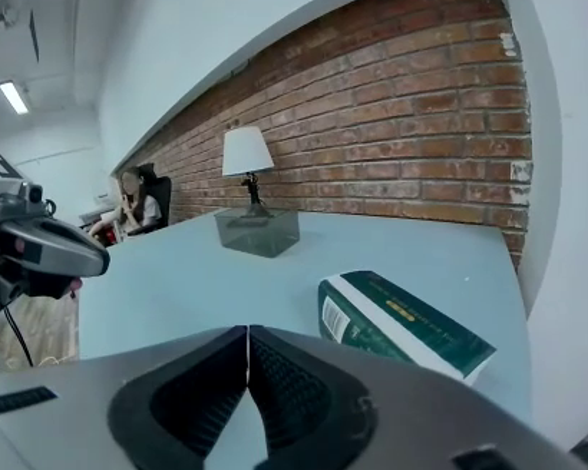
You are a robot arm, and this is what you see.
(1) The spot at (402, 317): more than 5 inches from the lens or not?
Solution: Yes
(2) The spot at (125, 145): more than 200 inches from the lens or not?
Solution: No
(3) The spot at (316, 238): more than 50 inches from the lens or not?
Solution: No
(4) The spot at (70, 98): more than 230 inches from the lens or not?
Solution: No
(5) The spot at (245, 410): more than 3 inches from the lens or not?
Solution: Yes
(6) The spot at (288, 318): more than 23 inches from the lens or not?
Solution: No
